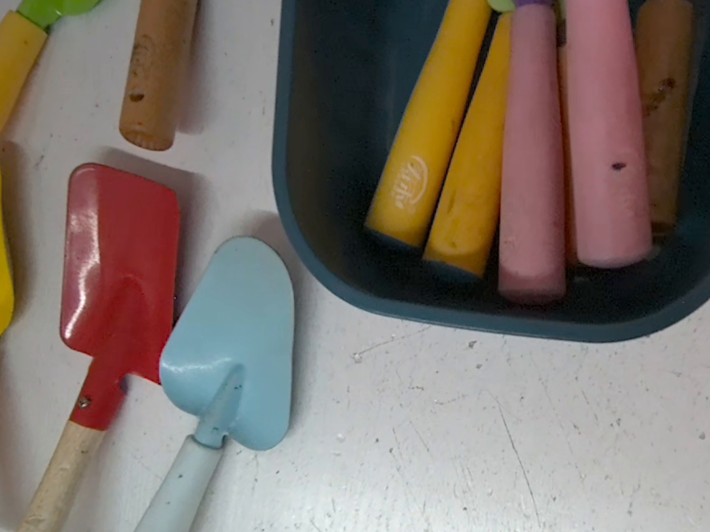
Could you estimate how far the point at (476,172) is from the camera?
23.4 cm.
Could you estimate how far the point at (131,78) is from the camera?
30.5 cm.
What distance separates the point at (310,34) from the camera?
24.2 cm.
